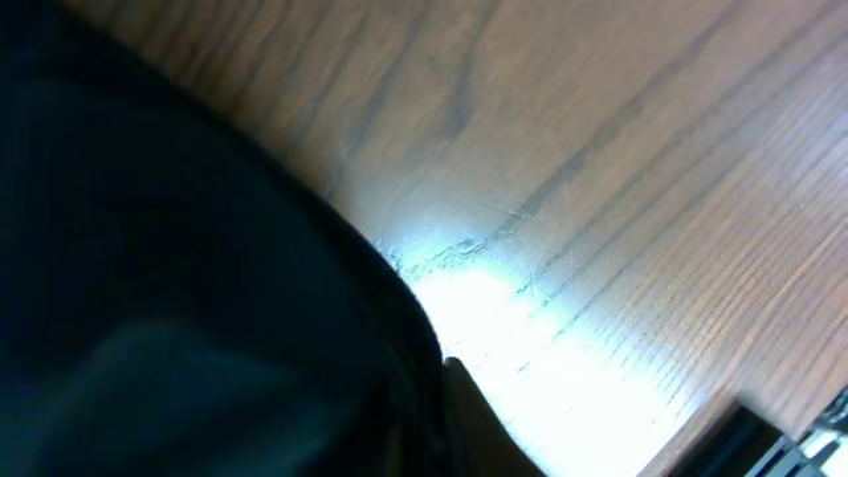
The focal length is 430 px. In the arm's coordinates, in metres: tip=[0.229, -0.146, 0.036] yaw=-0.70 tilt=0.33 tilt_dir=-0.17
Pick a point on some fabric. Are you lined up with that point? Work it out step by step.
Fabric: pixel (159, 292)
Spot straight below the gripper: (377, 304)
Error right in the image ≈ -0.063 m
Error up in the image ≈ 0.011 m
Image right, in the arm's axes = (cos(yaw), sin(yaw)) = (cos(-0.70), sin(-0.70)) = (0.765, -0.644)
Image up, in the arm's axes = (-sin(yaw), cos(yaw)) = (0.644, 0.765)
Move = error right * image right + error up * image up = -0.063 * (0.765, -0.644) + 0.011 * (0.644, 0.765) = (-0.041, 0.049) m
New position = tip + move = (0.229, -0.146) + (-0.041, 0.049) = (0.188, -0.097) m
Distance to move = sqrt((-0.041)^2 + 0.049^2) = 0.064 m
Lined up (within 0.02 m)? 0.064 >= 0.02, so no
